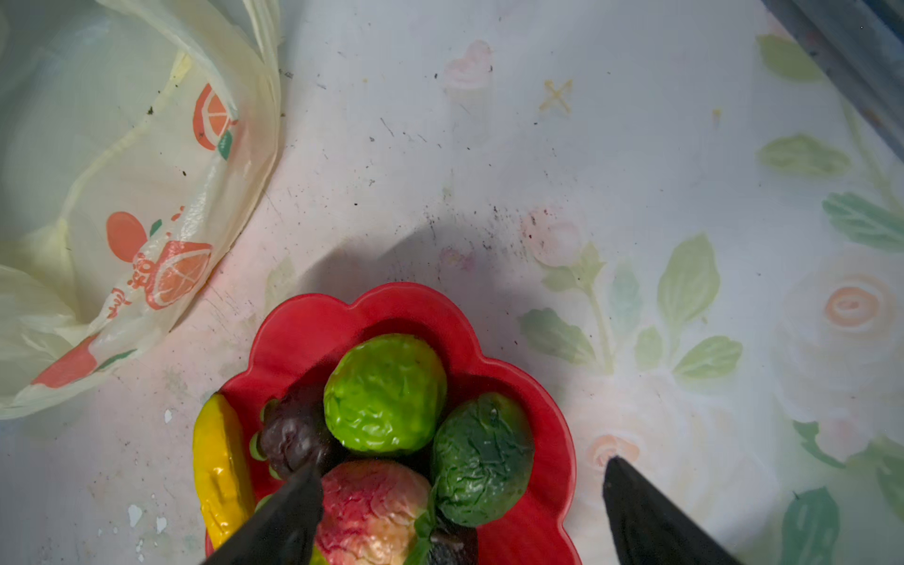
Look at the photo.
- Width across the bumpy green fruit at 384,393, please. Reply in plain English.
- Best guess: 2.8 inches.
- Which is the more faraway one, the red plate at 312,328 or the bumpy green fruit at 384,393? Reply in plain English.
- That would be the red plate.
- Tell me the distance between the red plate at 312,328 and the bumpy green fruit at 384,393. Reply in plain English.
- Approximately 3.3 inches.
